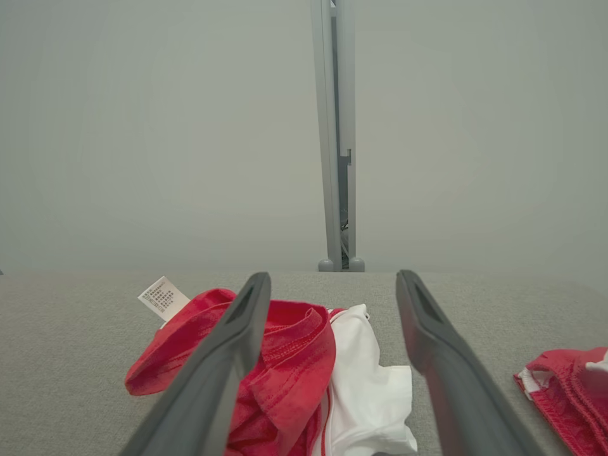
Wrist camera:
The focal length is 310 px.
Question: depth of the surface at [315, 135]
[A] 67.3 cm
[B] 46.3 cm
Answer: A

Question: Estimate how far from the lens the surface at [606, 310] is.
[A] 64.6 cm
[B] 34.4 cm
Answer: B

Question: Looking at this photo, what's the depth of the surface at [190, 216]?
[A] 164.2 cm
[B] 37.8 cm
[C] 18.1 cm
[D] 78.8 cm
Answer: D

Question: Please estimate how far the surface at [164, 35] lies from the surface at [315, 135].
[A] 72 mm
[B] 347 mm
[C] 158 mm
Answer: B

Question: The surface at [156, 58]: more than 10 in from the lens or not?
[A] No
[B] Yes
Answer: B

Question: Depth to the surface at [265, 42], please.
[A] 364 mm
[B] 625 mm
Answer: B

